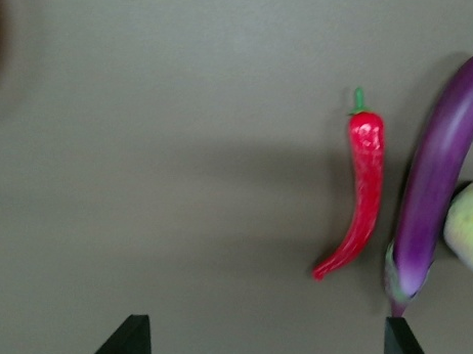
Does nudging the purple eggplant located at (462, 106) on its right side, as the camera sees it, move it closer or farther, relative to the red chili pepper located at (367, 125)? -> Closer.
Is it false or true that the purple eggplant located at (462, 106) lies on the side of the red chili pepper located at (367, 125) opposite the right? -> False.
